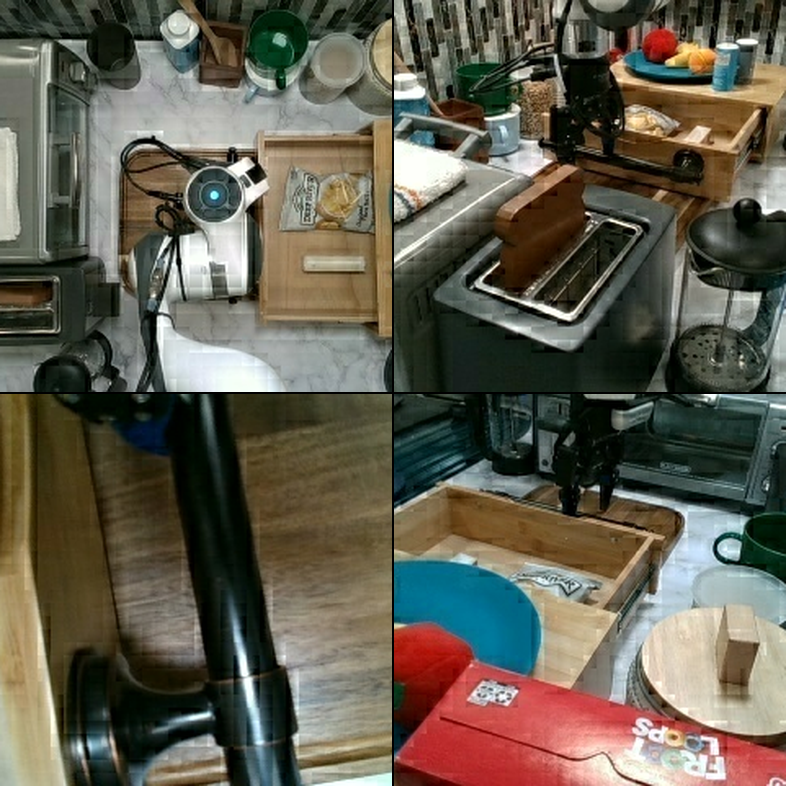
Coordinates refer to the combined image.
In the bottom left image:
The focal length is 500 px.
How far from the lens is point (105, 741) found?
0.151 metres

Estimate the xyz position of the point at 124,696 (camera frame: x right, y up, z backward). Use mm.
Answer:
(-23, -34, -162)

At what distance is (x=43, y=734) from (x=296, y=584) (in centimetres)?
12.3

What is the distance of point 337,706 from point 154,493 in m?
0.123

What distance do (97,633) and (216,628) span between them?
0.169ft

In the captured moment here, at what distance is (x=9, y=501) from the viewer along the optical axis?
141mm

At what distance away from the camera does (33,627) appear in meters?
0.137

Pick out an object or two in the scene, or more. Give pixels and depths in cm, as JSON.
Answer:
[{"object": "round flared post", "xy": [124, 719], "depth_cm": 15.9}, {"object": "long black bar handle", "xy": [225, 597], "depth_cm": 16.0}]

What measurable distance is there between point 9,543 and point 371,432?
0.163m

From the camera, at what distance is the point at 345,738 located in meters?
0.215

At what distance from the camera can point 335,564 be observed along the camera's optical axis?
0.218 m

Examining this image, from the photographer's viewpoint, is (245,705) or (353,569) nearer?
(245,705)

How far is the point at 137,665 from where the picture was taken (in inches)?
8.66

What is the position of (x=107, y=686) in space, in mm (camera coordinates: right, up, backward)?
(-27, -30, -156)

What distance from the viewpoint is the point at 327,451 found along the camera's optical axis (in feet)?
0.725

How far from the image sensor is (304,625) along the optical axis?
21.8 centimetres

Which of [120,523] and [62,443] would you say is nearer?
[62,443]

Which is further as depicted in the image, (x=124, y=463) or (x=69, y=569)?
(x=124, y=463)
